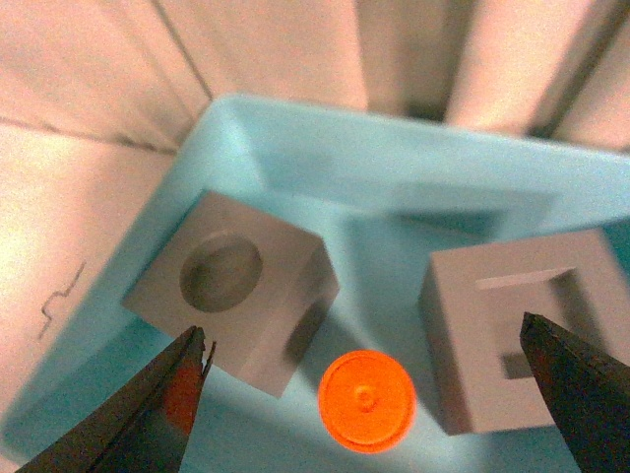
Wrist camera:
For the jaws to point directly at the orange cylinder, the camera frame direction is down.
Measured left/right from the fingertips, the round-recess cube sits 5.4 cm left.
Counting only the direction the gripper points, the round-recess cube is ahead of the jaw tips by 10.7 cm.
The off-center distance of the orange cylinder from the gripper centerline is 1.6 cm right.
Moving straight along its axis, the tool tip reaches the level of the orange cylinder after 4.5 cm.
